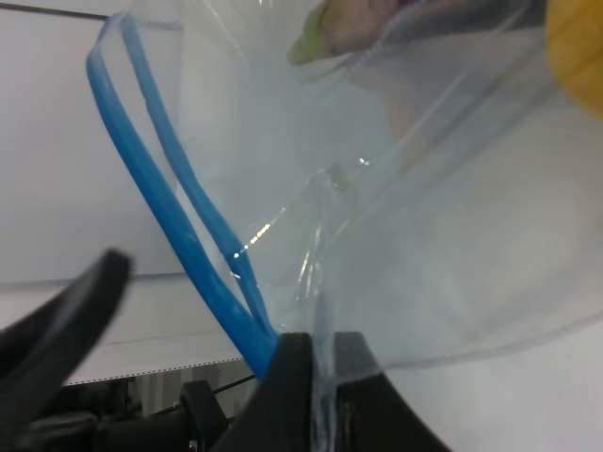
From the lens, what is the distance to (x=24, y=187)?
0.787 meters

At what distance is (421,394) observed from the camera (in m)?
0.308

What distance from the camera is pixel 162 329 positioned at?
1.370m

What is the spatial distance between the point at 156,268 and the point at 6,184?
0.251 m

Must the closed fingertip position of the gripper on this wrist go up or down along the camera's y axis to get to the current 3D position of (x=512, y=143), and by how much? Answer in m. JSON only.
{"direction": "up", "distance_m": 0.069}

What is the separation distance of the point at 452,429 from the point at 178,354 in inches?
47.47

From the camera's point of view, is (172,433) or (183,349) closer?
(172,433)

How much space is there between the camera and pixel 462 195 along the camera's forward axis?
0.292 metres

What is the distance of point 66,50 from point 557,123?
650 mm

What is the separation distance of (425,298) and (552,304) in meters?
0.067

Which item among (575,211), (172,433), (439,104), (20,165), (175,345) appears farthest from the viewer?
(175,345)

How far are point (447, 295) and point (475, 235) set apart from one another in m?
0.035

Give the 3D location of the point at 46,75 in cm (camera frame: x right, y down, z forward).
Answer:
(-32.5, -19.1, 73.3)

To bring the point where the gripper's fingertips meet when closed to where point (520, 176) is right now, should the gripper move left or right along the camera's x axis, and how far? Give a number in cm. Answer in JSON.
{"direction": "right", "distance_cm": 9.7}

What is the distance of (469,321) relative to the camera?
286 millimetres

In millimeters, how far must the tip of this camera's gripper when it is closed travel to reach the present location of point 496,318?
180

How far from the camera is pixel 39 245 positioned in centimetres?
83.6

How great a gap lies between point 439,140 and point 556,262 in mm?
90

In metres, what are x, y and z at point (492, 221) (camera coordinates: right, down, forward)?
(0.090, -0.002, 0.276)

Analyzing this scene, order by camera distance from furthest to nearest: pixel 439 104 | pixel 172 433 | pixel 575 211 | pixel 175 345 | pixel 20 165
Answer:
1. pixel 175 345
2. pixel 20 165
3. pixel 172 433
4. pixel 439 104
5. pixel 575 211

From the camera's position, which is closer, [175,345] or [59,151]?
[59,151]

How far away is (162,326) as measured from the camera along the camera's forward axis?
136.5cm

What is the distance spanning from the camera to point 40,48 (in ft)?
2.356

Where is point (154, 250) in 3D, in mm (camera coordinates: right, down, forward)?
(-233, 38, 903)

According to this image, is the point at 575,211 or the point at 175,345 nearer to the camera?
the point at 575,211

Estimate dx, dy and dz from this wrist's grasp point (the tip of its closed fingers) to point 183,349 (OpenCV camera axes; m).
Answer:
(-0.298, 0.273, 1.295)

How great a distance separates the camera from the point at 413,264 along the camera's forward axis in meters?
0.312
